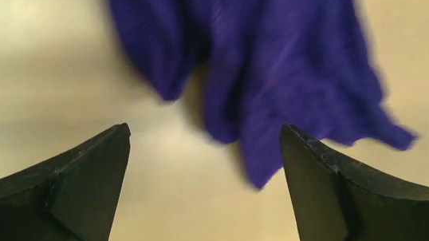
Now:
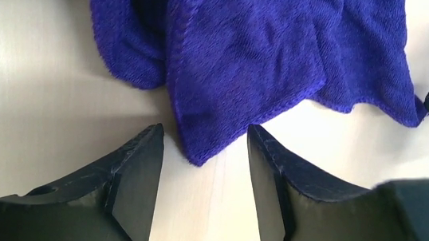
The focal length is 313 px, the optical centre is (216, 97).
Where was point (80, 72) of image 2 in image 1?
[190, 139]
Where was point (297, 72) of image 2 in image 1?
[311, 124]
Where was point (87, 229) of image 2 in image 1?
on the gripper
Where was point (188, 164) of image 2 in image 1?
[249, 188]
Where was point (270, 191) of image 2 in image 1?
on the gripper
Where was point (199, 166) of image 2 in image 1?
[256, 189]
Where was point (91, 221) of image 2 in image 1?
on the gripper
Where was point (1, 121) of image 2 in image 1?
[154, 169]
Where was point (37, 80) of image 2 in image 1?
[171, 146]
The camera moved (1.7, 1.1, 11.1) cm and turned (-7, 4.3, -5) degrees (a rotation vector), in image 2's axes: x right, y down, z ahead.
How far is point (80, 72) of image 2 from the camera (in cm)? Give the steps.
In image 1: (190, 139)
Lens distortion: small
With the camera's turn undone = (190, 139) rotated by (7, -4.3, 5) degrees = (165, 97)
Shift in x = 165 - 80 = 85 px
Pixels from centre = 165 - 216 = -51 px
Depth = (focal length · move right - pixels from centre · move ahead) / shift = (313 · 1.7 - (-51) · 11.1) / 85 = (532.1 - (-566.1)) / 85 = 1098.2 / 85 = 12.9 cm
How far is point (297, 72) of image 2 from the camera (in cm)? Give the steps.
In image 1: (311, 124)
Lens distortion: small
With the camera's turn undone = (311, 124) rotated by (7, -4.3, 5) degrees = (285, 93)
Shift in y = 93 - 72 = 21 px
Pixels from centre = 93 - 97 = -4 px
Depth = (focal length · move down - pixels from centre · move ahead) / shift = (313 · 1.1 - (-4) · 11.1) / 21 = (344.3 - (-44.4)) / 21 = 388.7 / 21 = 18.5 cm
